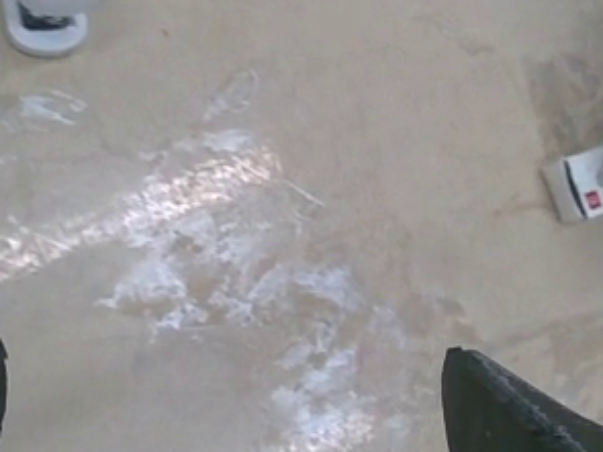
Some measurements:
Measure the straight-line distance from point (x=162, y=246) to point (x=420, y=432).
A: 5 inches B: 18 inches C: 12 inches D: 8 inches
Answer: A
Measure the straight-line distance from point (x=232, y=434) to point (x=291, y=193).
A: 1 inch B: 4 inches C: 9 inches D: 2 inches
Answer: B
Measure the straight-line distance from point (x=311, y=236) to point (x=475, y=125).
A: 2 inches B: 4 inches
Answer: B
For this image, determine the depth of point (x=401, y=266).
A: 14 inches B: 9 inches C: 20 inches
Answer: A
